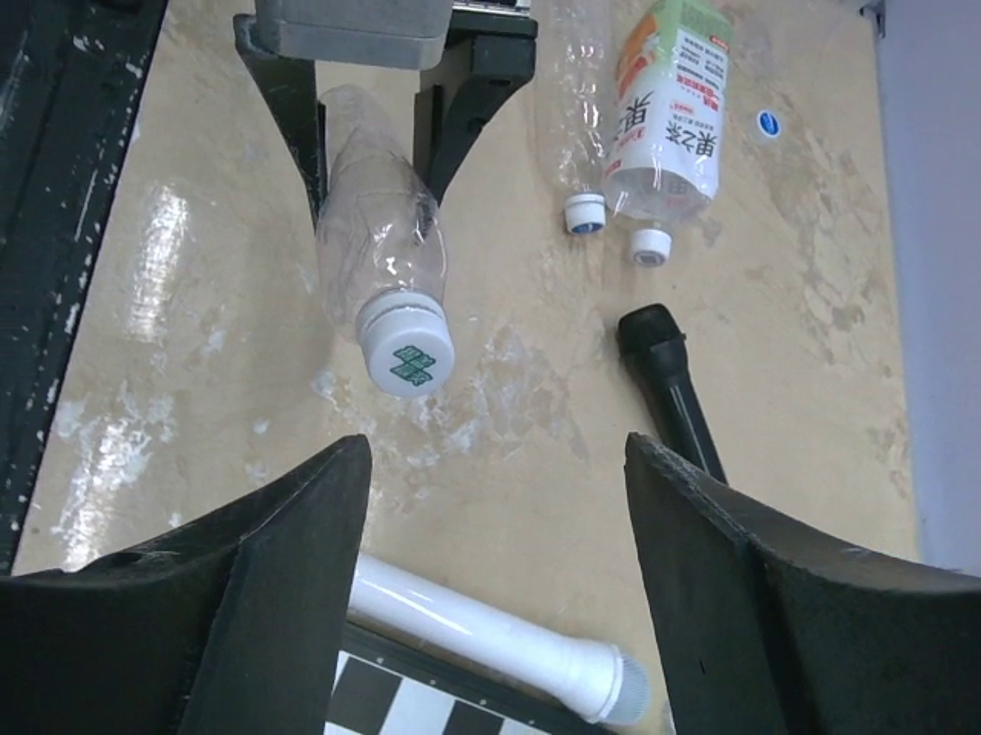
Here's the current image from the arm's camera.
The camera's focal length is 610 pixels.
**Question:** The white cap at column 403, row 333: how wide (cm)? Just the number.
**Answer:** 2.7

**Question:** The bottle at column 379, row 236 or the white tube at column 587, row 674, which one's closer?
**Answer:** bottle

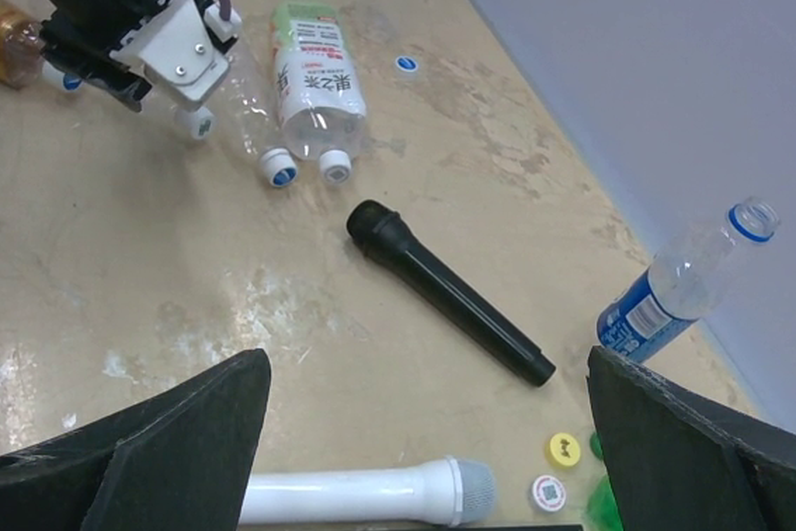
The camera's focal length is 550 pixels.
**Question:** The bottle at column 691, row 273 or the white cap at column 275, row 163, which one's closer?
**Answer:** bottle

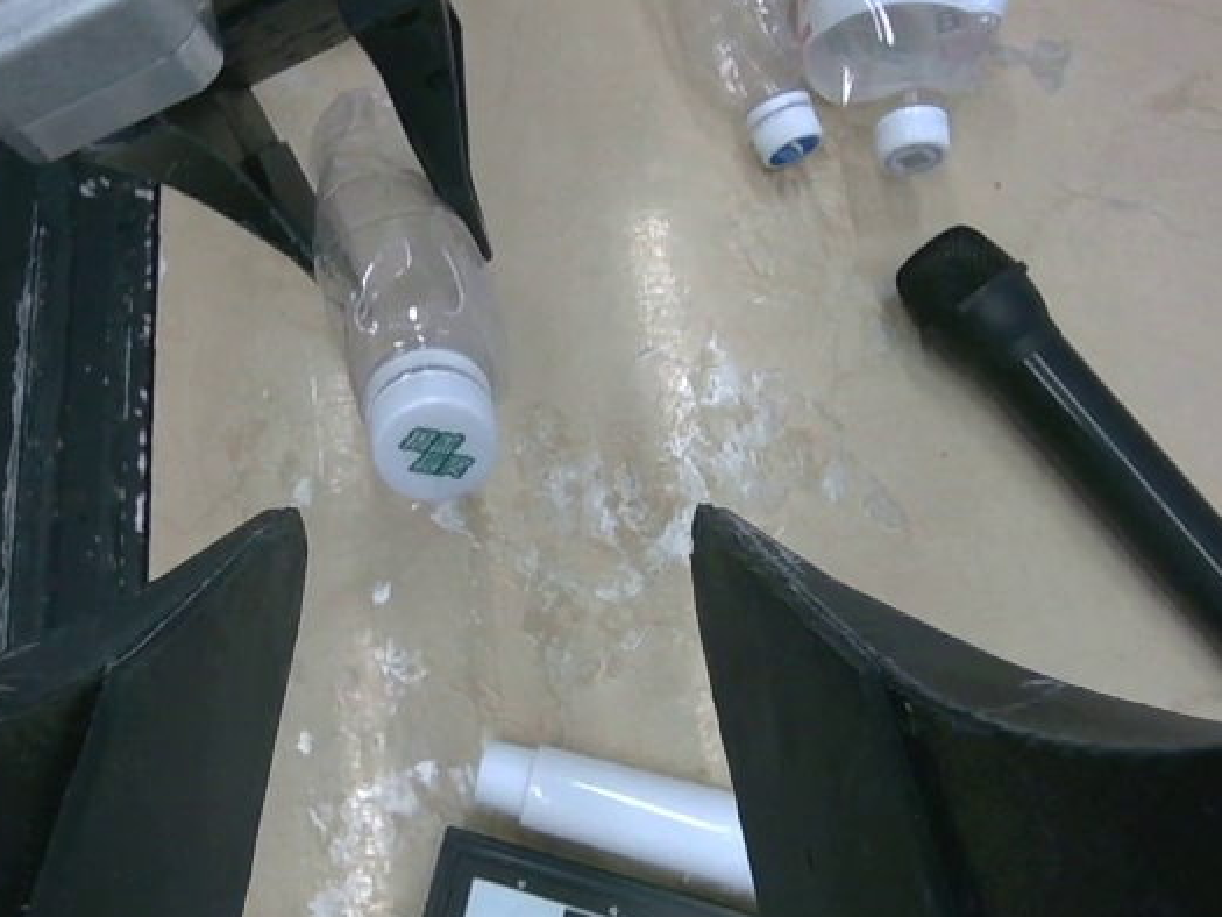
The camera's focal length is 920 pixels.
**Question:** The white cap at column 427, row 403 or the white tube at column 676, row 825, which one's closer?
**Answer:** white cap

